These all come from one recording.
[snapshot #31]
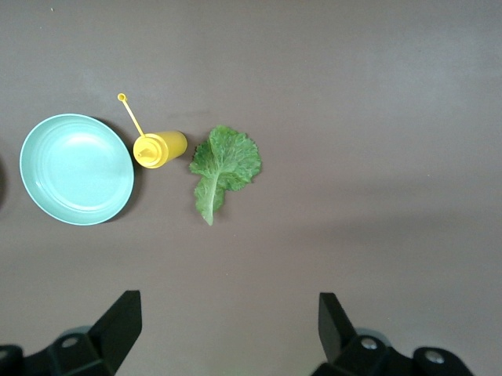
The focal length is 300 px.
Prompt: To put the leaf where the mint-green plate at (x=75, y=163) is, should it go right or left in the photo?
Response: Left.

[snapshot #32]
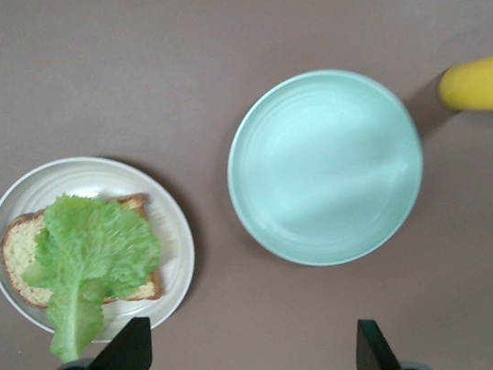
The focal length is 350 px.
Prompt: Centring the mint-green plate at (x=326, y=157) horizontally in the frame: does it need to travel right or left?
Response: Left.

